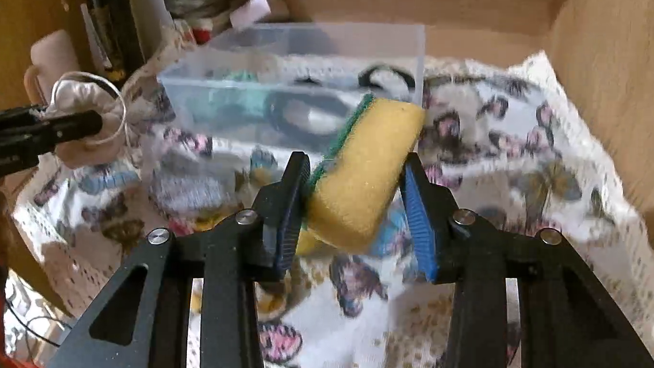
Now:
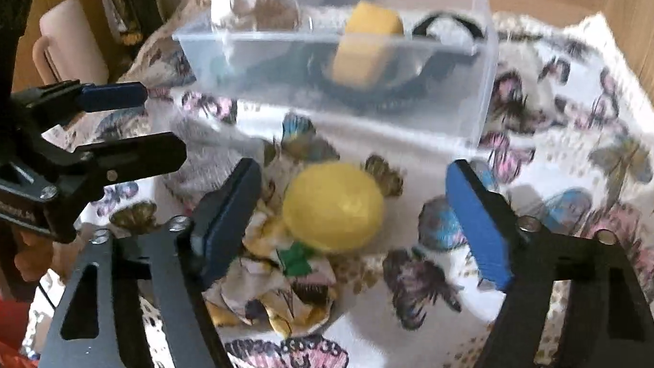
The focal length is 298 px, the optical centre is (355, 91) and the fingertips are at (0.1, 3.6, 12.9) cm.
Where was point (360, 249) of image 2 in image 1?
[311, 255]
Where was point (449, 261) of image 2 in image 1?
[383, 265]
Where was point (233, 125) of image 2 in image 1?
[209, 157]
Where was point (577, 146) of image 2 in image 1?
[503, 173]
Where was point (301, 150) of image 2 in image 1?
[265, 179]
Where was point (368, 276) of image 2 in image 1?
[317, 276]
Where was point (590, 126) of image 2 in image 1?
[522, 155]
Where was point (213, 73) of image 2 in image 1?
[190, 112]
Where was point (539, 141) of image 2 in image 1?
[470, 170]
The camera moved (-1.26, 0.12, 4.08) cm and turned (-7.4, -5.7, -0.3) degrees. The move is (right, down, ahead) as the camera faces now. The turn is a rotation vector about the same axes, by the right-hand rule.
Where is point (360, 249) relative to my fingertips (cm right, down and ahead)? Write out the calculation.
Match in image 1: (311, 255)
Lens distortion: too large to triangulate
Depth ≈ 12.7 cm
Right of the camera ≈ 0.2 cm
Down from the camera ≈ 7.5 cm
Offset = (right, down, depth) − fingertips = (0.2, 7.5, 12.7) − (0.1, 3.6, 12.9) = (0.1, 3.9, -0.2) cm
Between the fingers? no
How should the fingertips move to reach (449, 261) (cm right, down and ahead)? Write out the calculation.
Match in image 1: (383, 265)
Lens distortion: noticeable, but triangulation still works here
With the camera's turn undone = (383, 265) rotated by (7.4, 5.7, 0.3) degrees = (410, 219)
Shift in y = 219 − 261 = -42 px
Pixels from centre = 219 − 91 = 128 px
Depth = (focal length × move down − pixels from centre × move ahead) / shift = (298 × 0.12 − 128 × 4.08) / (-42) = (35.76 − 522.24) / (-42) = -486.48 / (-42) = 11.6 cm
Right of the camera ≈ 4.3 cm
Down from the camera ≈ 7.8 cm
Offset = (right, down, depth) − fingertips = (4.3, 7.8, 11.6) − (0.1, 3.6, 12.9) = (4.2, 4.2, -1.3) cm
Between the fingers? no
